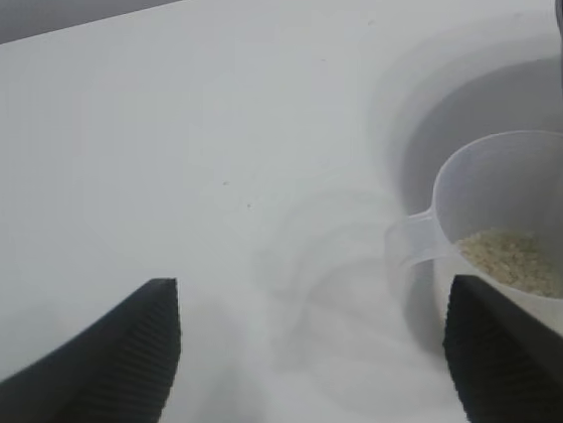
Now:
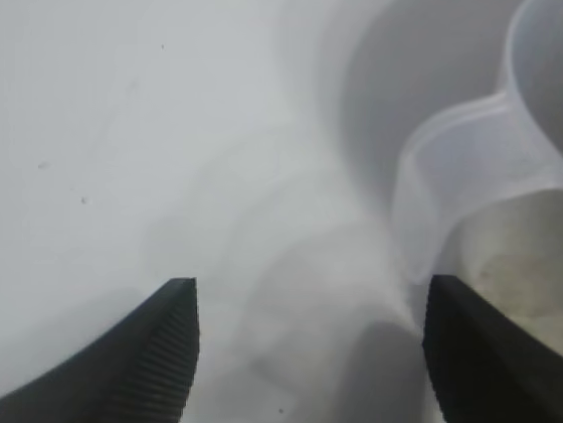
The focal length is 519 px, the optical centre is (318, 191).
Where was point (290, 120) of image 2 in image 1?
[372, 165]
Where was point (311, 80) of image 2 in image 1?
[389, 140]
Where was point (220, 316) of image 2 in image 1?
[320, 277]
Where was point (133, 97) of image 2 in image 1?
[275, 143]
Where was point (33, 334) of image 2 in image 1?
[217, 275]
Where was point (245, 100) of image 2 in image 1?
[345, 150]
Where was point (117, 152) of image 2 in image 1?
[264, 177]
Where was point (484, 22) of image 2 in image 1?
[514, 108]
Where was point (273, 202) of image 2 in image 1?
[357, 216]
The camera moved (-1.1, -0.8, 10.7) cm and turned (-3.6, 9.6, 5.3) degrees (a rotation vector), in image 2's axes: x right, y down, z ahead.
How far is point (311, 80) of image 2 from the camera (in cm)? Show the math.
Same point in image 1: (389, 140)
Lens distortion: small
With the camera's turn undone = (389, 140) rotated by (3.6, -9.6, -5.3) degrees = (295, 105)
Parallax in y = 105 − 80 = 25 px
Pixels from centre = 105 − 191 = -86 px
Depth = (focal length × move down − pixels from centre × move ahead) / parallax = (519 × (-0.8) − (-86) × 10.7) / 25 = (-415.2 − (-920.2)) / 25 = 505 / 25 = 20.2 cm
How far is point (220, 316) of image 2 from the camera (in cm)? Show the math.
Same point in image 1: (320, 277)
Lens distortion: small
With the camera's turn undone = (320, 277) rotated by (3.6, -9.6, -5.3) degrees = (239, 248)
Parallax in y = 248 − 316 = -68 px
Pixels from centre = 248 − 191 = 57 px
Depth = (focal length × move down − pixels from centre × move ahead) / parallax = (519 × (-0.8) − 57 × 10.7) / (-68) = (-415.2 − 609.9) / (-68) = -1025.1 / (-68) = 15.1 cm
